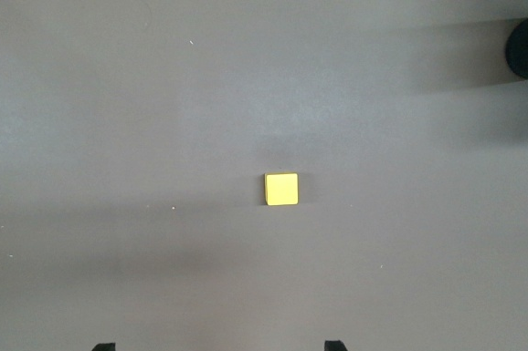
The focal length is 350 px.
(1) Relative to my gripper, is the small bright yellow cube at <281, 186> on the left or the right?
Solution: right
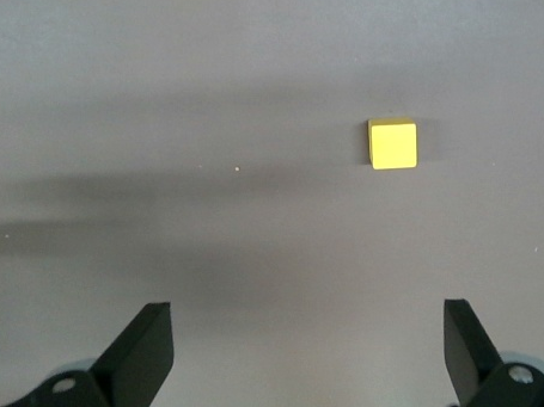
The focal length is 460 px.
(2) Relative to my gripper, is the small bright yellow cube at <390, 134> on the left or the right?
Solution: right
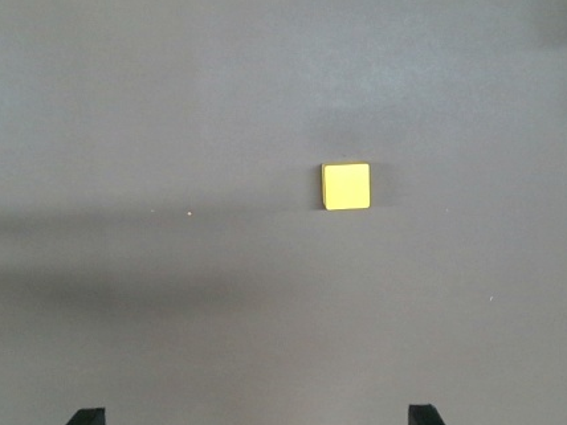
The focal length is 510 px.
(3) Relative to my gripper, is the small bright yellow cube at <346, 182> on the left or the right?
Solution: right
